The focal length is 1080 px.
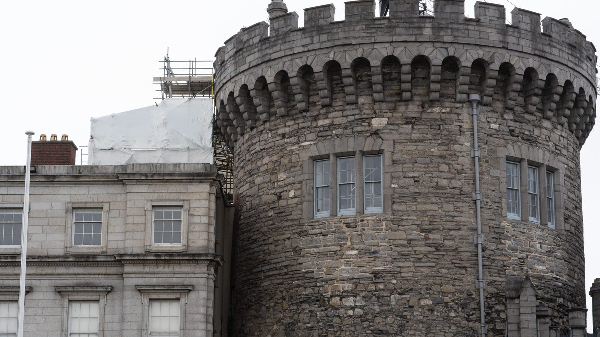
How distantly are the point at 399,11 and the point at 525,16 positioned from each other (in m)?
3.64

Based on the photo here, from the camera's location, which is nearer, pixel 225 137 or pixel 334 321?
pixel 334 321

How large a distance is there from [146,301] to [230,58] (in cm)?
810

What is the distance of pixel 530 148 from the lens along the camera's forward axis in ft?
98.5

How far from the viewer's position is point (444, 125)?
29172 mm

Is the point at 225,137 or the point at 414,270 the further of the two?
the point at 225,137

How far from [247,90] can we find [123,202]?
500 centimetres

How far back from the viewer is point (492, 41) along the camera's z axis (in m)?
29.3

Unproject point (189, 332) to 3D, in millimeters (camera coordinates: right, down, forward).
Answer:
(-2879, 4292, 28141)

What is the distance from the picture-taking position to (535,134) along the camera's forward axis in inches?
1193

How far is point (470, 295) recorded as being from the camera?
28031 millimetres

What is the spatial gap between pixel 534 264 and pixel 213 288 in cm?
872

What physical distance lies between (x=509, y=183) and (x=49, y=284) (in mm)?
12799

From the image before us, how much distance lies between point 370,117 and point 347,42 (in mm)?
2134

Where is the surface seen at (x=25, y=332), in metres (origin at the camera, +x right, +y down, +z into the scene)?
(-7.27, 4.34, 28.48)

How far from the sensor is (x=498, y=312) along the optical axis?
92.2ft

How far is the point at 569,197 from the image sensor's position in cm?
3112

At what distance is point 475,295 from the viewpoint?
28.0 m

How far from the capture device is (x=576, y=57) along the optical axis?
31.0m

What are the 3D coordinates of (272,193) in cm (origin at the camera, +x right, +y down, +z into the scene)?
(-77, 70, 3044)
